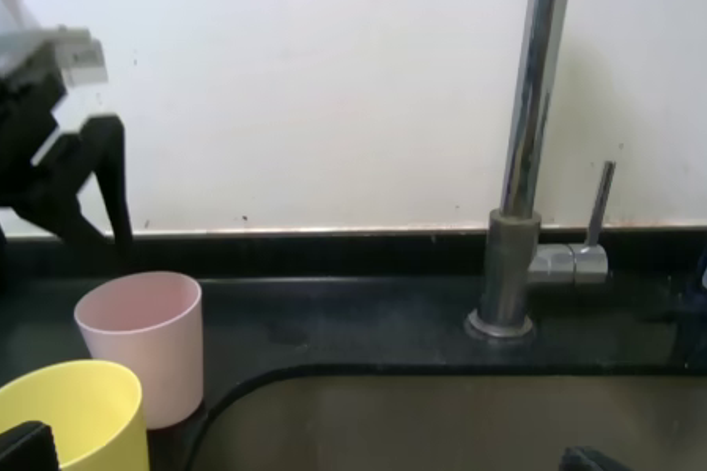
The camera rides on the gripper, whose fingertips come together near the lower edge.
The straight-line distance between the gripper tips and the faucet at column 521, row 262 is 34.4 cm.
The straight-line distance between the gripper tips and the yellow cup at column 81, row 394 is 21.4 cm.
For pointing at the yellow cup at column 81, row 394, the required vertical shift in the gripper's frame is down.
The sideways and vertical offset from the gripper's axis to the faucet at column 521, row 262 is 16.1 cm to the right and 9.8 cm down.
